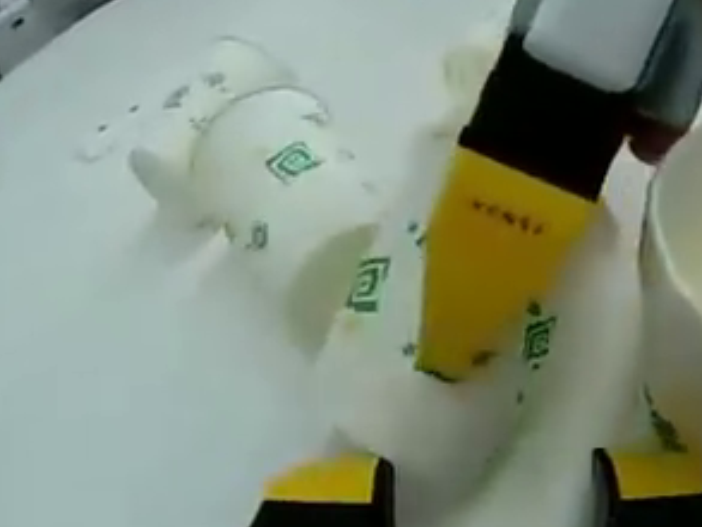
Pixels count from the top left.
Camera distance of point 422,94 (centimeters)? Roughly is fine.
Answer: It's 30 centimeters away.
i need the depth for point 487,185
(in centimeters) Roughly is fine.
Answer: 9 centimeters.
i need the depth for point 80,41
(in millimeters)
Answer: I'd estimate 710 millimeters.
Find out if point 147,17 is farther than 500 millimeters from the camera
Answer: yes
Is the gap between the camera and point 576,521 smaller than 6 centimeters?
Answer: no
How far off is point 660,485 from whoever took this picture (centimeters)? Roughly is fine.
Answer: Looks like 8 centimeters.
